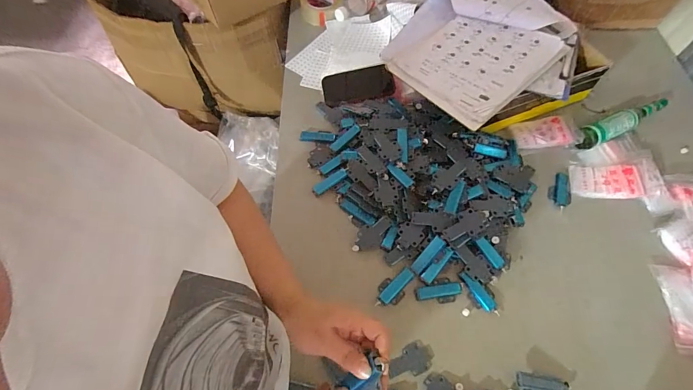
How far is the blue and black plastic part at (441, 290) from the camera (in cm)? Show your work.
Opposite edges: (414, 296), (462, 286)
Real size across the view ≈ 8.4 cm
Apparent size = √((462 - 414)² + (296 - 286)²) = 49 px
Focal length ≈ 340 px
Distance from the camera = focal length · real size / apparent size = 340 · 8.4 / 49 = 58.3 cm
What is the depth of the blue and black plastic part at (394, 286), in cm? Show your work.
Opposite edges: (410, 268), (380, 303)
Real size across the view ≈ 7.9 cm
Apparent size = √((410 - 380)² + (303 - 268)²) = 46 px
Distance from the camera = focal length · real size / apparent size = 340 · 7.9 / 46 = 58.4 cm
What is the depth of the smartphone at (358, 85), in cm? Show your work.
Opposite edges: (322, 92), (393, 78)
Real size across the view ≈ 17.0 cm
Apparent size = √((393 - 322)² + (92 - 78)²) = 72 px
Distance from the camera = focal length · real size / apparent size = 340 · 17.0 / 72 = 80.3 cm
